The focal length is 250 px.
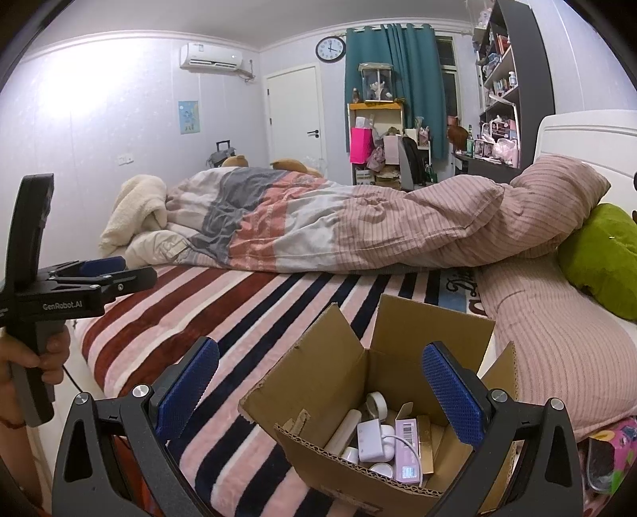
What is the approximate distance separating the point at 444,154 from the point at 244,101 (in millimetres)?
2623

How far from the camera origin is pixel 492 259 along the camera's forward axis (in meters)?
0.455

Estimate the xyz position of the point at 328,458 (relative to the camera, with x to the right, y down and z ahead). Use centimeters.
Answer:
(0.6, 10.3, 10.6)

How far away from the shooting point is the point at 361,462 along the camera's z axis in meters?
0.212

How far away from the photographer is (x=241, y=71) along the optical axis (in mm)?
2325

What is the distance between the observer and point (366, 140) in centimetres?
233.0

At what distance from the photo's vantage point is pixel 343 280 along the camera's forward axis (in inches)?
23.60

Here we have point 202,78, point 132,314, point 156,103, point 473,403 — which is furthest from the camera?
point 202,78

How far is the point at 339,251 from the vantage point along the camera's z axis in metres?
0.580

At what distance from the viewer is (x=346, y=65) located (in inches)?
83.91

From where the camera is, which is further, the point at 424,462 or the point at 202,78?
the point at 202,78

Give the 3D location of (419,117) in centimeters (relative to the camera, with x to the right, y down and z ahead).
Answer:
(111.6, -167.8, 211.8)

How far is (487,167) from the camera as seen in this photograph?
1030mm

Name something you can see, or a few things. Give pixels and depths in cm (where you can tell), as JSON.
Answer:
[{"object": "white tube", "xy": [344, 434], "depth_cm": 23.3}, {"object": "pink barcode carton", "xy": [406, 449], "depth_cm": 20.0}, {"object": "open cardboard box", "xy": [398, 330], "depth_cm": 24.5}, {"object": "striped blanket", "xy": [247, 302], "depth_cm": 53.5}, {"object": "gold carton", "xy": [426, 440], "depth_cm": 21.8}, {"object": "green plush cushion", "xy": [605, 259]}]

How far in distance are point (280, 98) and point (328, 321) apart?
3.612m

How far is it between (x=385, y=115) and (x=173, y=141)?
2.326 m

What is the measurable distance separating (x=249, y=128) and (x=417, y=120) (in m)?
2.160

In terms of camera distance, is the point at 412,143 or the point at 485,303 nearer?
the point at 485,303
